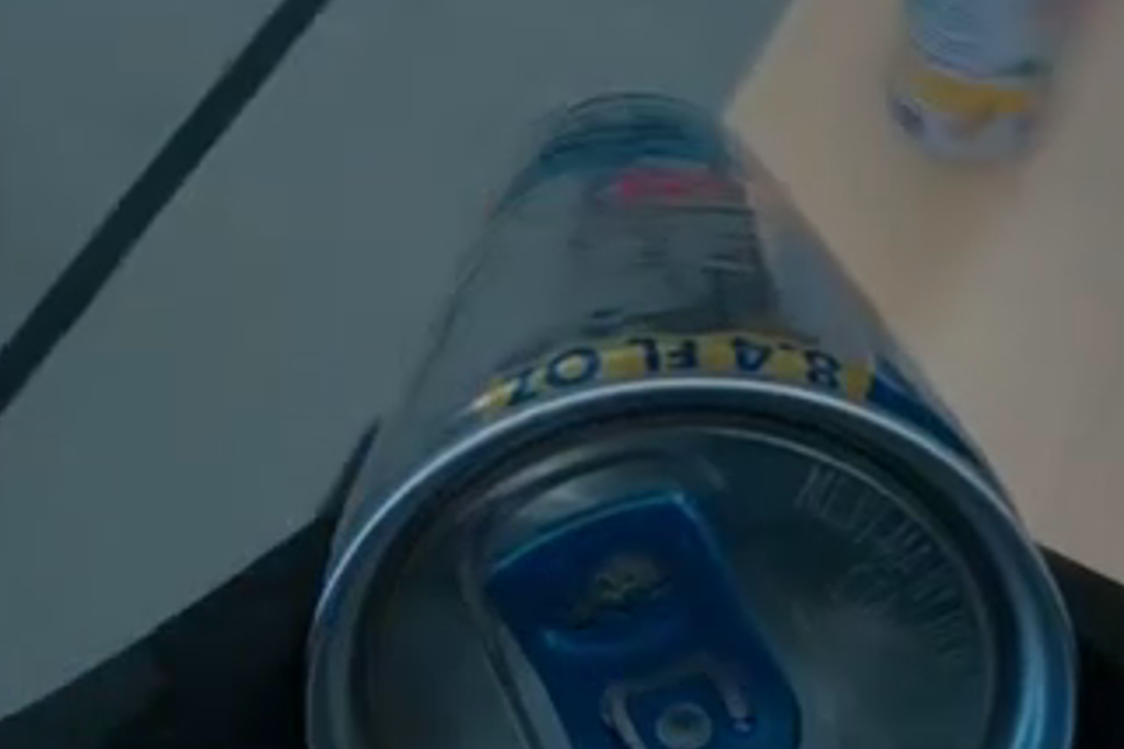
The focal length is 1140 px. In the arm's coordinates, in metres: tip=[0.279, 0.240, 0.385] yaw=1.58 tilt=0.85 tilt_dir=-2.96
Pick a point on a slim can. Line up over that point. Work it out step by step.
Slim can: pixel (695, 638)
Spot straight below the gripper: (679, 573)
Error right in the picture: about 0.004 m
Error up in the picture: about -0.015 m
Picture right, in the arm's axes = (cos(yaw), sin(yaw)) = (cos(1.58), sin(1.58)) = (-0.009, 1.000)
Picture up, in the arm's axes = (-sin(yaw), cos(yaw)) = (-1.000, -0.009)
Move = error right * picture right + error up * picture up = 0.004 * (-0.009, 1.000) + (-0.015) * (-1.000, -0.009) = (0.015, 0.004) m
Target = tip + move = (0.279, 0.240) + (0.015, 0.004) = (0.294, 0.244) m
Length of the move = sqrt(0.015^2 + 0.004^2) = 0.016 m
Lined up before the move (within 0.02 m)? 0.016 < 0.02, so yes
